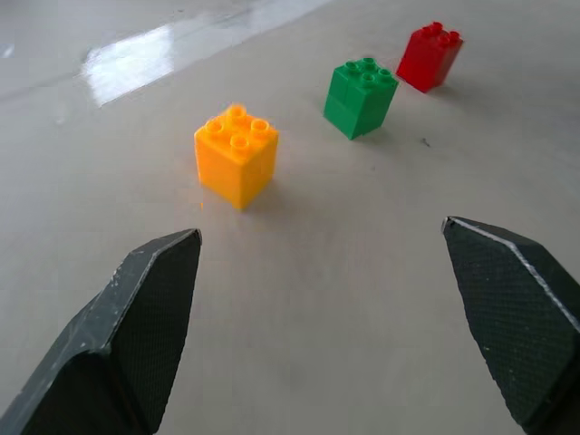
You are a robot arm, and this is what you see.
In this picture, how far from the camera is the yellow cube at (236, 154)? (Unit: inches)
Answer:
6.9 in
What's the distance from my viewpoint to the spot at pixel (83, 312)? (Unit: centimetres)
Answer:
6.3 cm
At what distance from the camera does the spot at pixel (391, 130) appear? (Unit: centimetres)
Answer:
25.6 cm
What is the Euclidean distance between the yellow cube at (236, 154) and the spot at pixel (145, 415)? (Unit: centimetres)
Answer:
13.0 cm
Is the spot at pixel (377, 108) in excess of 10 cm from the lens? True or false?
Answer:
true
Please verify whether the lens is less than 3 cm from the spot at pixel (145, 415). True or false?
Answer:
false
